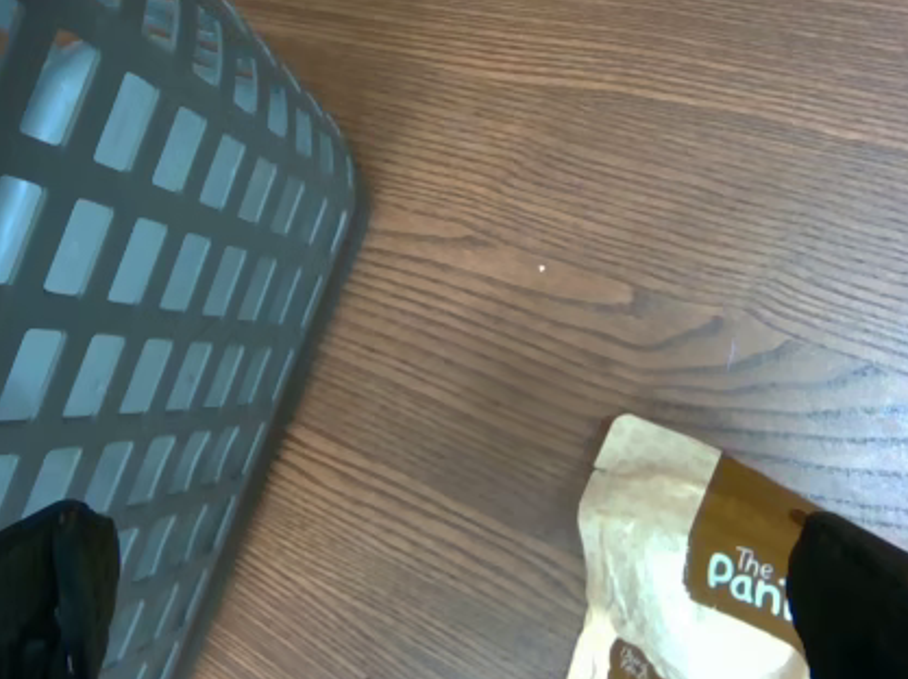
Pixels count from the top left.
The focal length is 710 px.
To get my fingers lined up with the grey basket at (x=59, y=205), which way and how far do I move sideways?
96 mm to the left
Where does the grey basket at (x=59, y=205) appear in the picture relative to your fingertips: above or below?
above
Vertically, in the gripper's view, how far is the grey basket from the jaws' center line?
15 mm up
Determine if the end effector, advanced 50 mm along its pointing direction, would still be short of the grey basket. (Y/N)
Y
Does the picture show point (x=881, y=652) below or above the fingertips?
below
